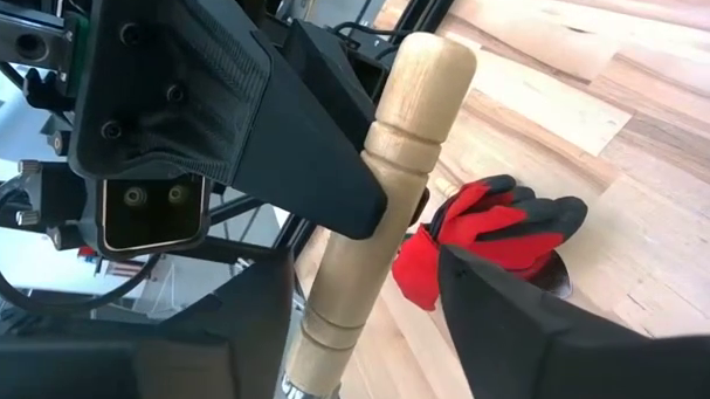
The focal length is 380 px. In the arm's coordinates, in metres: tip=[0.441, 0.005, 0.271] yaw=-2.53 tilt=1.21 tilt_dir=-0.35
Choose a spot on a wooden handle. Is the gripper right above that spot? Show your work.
Wooden handle: at (433, 71)
Going straight down, the gripper lands at: (709, 343)
Offset right in the image ≈ 0.048 m (measured in the arm's xy plane; from this camera angle, the point appears left of the landing spot)
Offset up in the image ≈ 0.019 m
Image right, in the arm's axes = (cos(yaw), sin(yaw)) = (cos(-2.53), sin(-2.53)) = (-0.819, -0.574)
Image up, in the arm's axes = (-sin(yaw), cos(yaw)) = (0.574, -0.819)
Move = offset right × image right + offset up × image up = 0.048 × (-0.819, -0.574) + 0.019 × (0.574, -0.819) = (-0.028, -0.043) m
Goal = tip + move = (0.441, 0.005) + (-0.028, -0.043) = (0.413, -0.038) m
Length of the move = √((-0.028)² + (-0.043)²) = 0.051 m
Lined up (within 0.02 m)? 0.051 ≥ 0.02, so no
